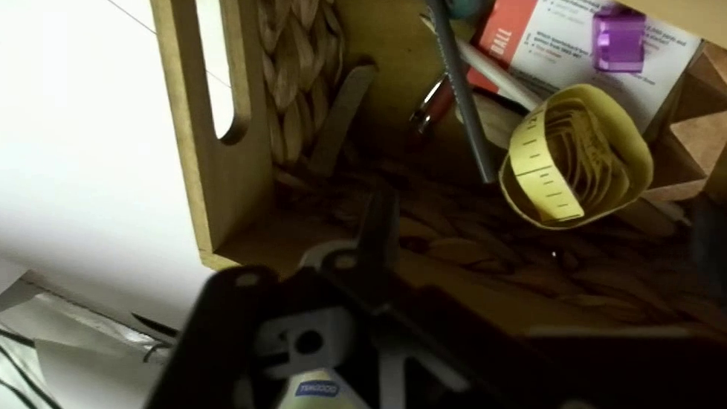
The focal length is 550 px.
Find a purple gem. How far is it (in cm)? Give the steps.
Position in the image: (619, 41)
Edges: (592, 37), (644, 39)
Size in the image = sqrt((644 - 592)**2 + (39 - 37)**2) = 52 px
Physical size ~ 2.1 cm
Distance from the camera = focal length * physical size / size in the image = 550 * 2.1 / 52 = 22.2 cm
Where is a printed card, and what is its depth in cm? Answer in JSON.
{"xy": [554, 30], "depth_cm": 25.3}
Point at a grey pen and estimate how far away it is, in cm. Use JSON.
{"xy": [447, 44], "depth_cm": 25.3}
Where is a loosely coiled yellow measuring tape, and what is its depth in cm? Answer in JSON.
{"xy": [538, 166], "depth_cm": 22.9}
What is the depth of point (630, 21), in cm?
22.7
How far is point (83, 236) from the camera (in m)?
0.46
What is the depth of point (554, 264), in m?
0.26
